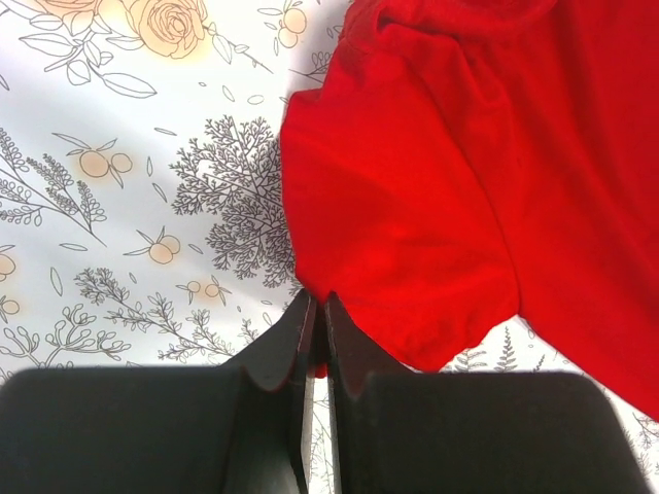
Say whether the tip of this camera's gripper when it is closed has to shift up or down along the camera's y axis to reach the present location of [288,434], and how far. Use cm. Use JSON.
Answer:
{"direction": "down", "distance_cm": 1.8}

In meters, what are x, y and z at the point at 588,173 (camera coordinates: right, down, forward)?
(0.152, -0.044, 0.228)

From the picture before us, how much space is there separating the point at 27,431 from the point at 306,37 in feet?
0.601

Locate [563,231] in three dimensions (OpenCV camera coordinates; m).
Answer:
(0.147, -0.012, 0.243)

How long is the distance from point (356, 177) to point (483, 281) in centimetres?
10.0

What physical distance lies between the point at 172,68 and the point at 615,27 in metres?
0.223

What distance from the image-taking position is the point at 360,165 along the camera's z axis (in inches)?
7.94

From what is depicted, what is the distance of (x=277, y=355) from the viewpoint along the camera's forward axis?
0.284 feet

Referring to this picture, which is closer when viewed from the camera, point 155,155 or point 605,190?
point 155,155

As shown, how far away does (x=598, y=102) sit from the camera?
8.49 inches

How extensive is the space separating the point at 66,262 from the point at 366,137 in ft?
0.497

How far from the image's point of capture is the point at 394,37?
0.180 metres

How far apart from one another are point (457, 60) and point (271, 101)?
0.295 ft

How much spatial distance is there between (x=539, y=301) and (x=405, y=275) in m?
0.102

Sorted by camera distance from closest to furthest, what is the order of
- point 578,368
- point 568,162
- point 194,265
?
point 194,265
point 568,162
point 578,368

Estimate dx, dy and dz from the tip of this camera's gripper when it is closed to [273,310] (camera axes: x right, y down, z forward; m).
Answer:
(-0.024, 0.013, 0.064)

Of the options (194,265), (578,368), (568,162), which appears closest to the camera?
(194,265)

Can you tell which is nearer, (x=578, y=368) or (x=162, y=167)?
(x=162, y=167)

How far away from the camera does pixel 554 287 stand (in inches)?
10.03

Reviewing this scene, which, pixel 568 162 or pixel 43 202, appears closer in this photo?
pixel 43 202

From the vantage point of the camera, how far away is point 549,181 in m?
0.230

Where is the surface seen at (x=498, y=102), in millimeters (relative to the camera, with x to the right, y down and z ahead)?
(89, -75, 201)

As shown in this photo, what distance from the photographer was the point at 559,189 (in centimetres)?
23.2

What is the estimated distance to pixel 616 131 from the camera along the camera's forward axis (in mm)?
227

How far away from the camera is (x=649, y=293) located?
26.9cm

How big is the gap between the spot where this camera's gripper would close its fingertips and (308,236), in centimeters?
5.6

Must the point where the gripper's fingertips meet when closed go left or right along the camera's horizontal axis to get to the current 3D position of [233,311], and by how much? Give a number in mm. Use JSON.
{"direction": "left", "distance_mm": 44}
